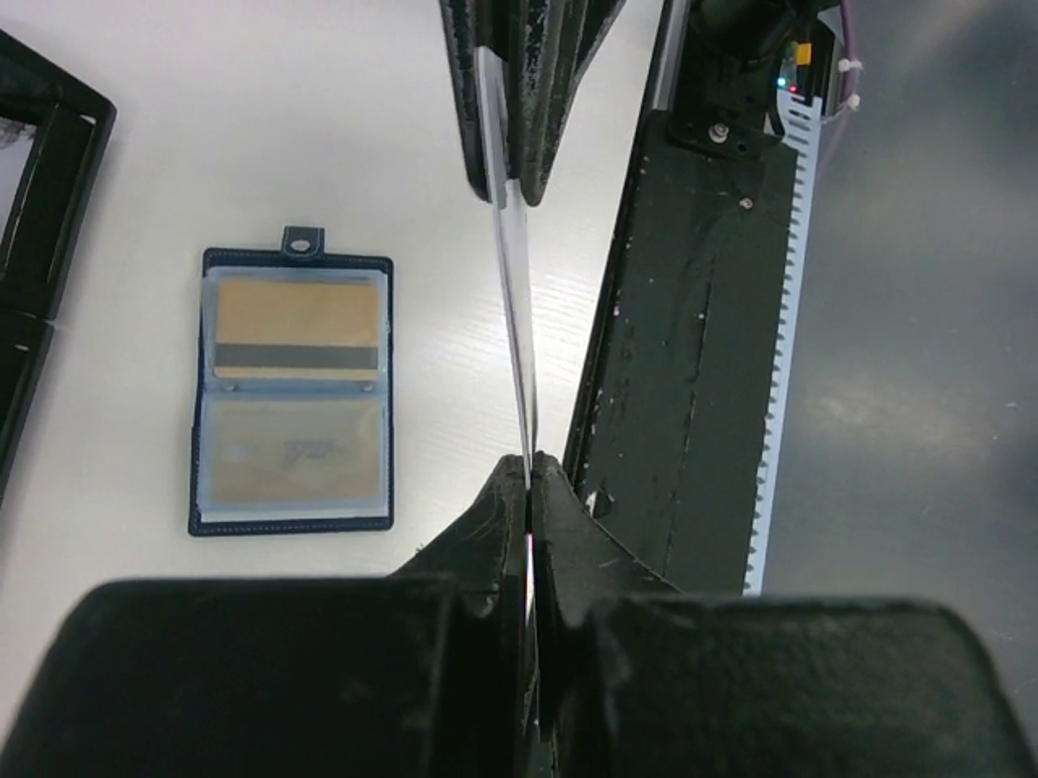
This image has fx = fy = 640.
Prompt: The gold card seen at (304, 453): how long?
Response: Approx. 0.088 m.

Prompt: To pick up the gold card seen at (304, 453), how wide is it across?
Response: Approx. 0.055 m.

